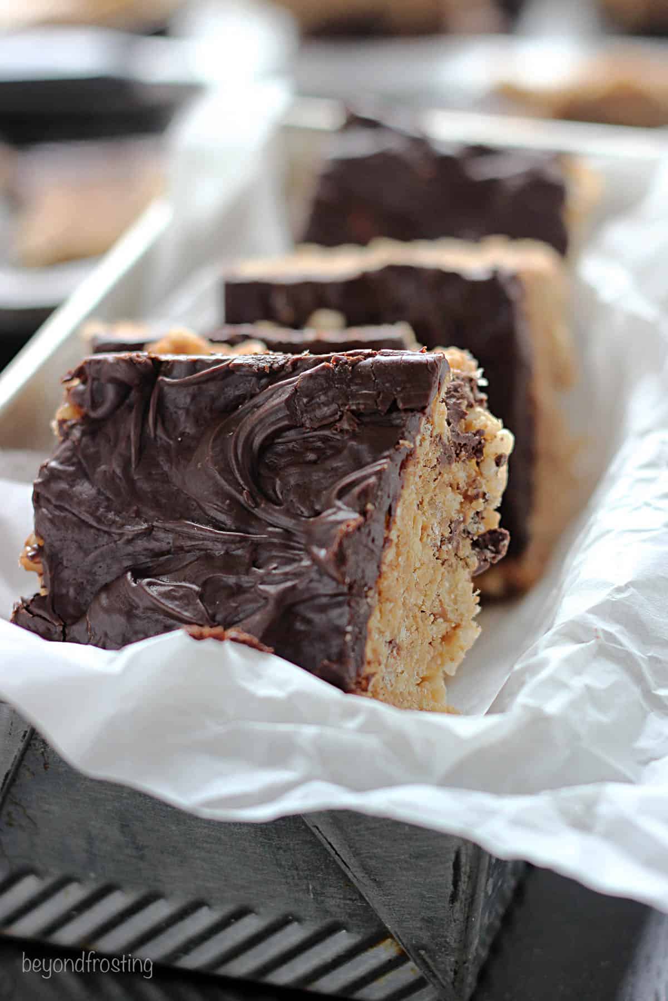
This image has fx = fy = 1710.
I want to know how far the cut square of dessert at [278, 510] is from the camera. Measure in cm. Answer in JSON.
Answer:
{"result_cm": 22.8}
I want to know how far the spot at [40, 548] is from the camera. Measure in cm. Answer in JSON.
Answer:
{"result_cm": 24.1}
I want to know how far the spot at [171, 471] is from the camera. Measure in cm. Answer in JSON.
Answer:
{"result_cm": 23.6}
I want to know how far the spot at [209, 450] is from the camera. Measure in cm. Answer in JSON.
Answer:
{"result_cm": 23.4}
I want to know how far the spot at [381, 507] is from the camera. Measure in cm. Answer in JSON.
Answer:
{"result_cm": 22.5}
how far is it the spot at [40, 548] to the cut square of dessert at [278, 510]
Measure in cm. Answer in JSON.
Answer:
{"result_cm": 3.7}
